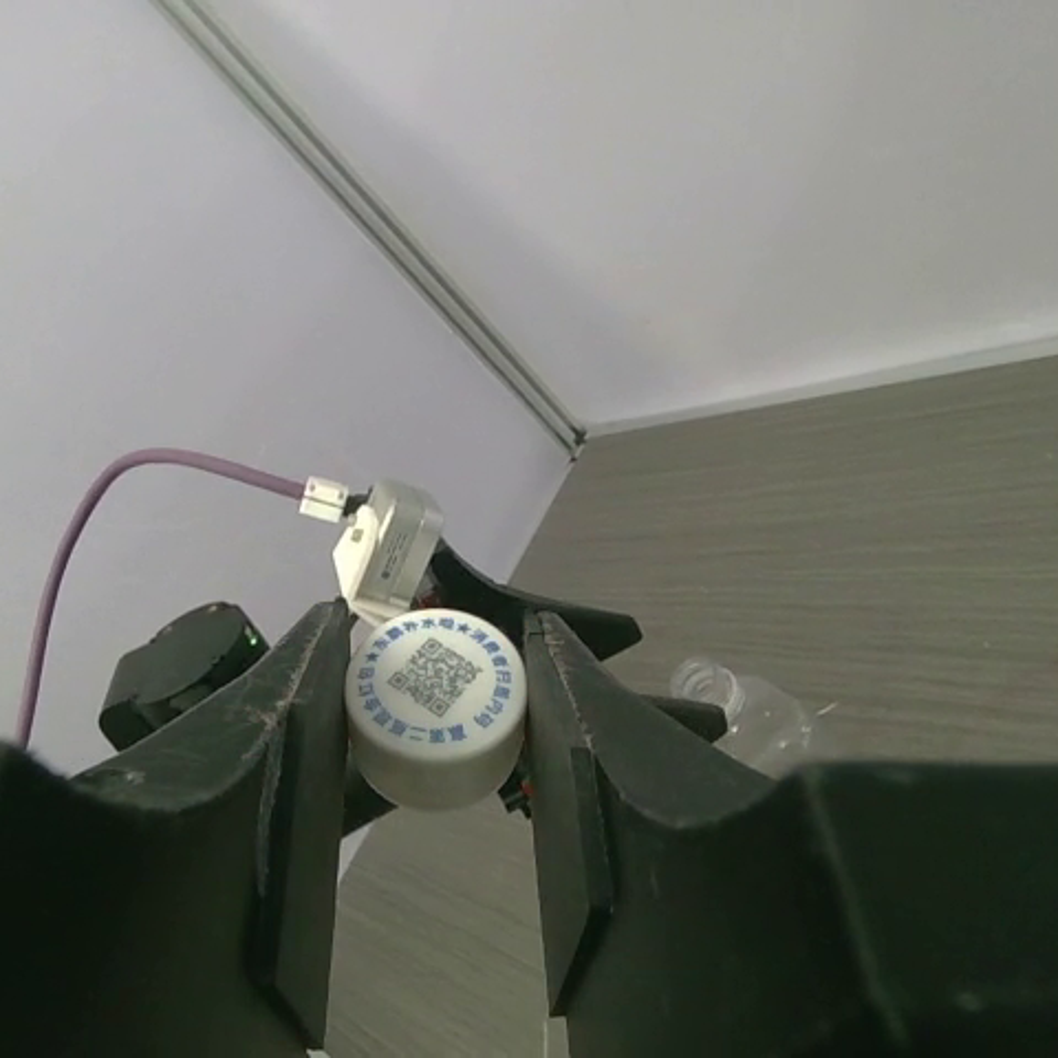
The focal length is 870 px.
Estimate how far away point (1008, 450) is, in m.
0.628
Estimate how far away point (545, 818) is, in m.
0.118
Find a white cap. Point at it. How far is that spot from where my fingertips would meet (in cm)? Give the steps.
Where the fingertips would meet: at (441, 632), depth ≈ 14.9 cm
White cap: at (437, 682), depth ≈ 13.3 cm
Ahead = object depth − fingertip depth = 13.3 − 14.9 = -1.6 cm
Right of the fingertips ≈ 0.0 cm
Down from the fingertips ≈ 0.6 cm
Distance = √(ahead² + right² + down²) = √((-1.6)² + 0.0² + 0.6²) = 1.7 cm
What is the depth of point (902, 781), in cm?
3.5
